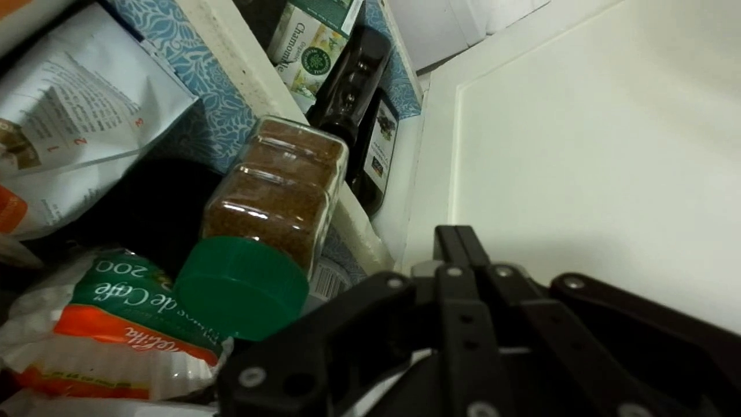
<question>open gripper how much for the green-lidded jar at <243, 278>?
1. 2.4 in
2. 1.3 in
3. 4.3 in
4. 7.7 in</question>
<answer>1</answer>
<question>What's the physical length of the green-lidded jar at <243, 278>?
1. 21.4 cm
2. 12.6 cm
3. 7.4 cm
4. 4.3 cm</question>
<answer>2</answer>
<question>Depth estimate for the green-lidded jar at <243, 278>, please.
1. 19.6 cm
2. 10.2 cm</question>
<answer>1</answer>
